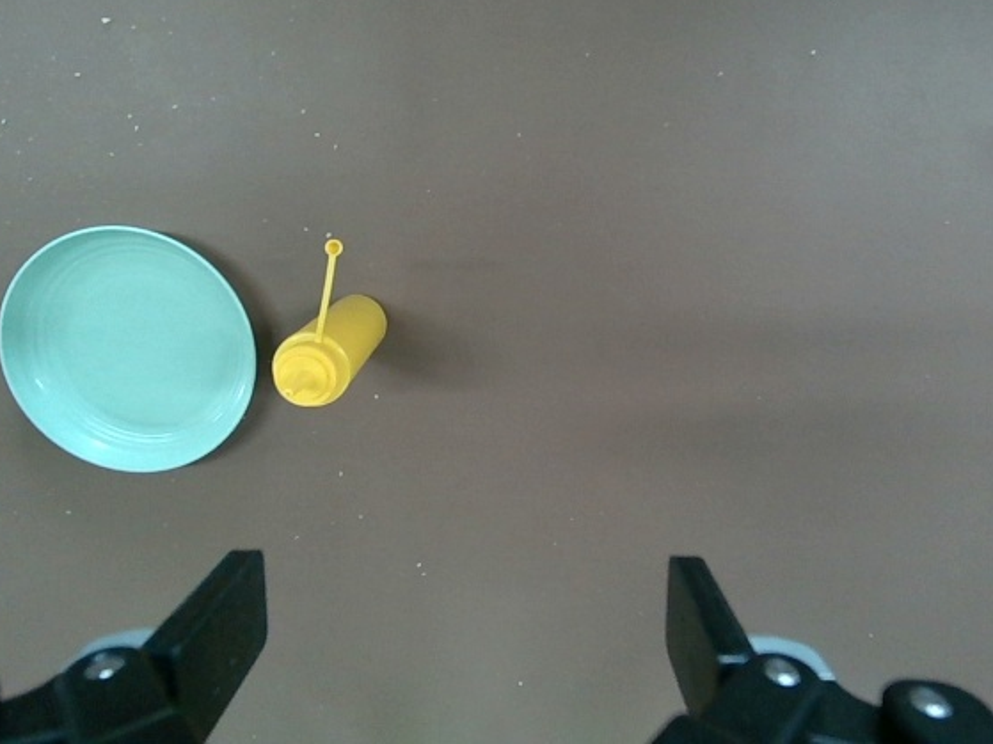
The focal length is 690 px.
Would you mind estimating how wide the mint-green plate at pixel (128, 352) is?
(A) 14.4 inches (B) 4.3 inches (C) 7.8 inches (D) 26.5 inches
(C)

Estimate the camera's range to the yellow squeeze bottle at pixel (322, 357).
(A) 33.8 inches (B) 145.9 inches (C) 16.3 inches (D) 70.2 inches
(C)

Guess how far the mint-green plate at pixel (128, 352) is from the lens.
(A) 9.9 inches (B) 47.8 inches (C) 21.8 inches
(C)

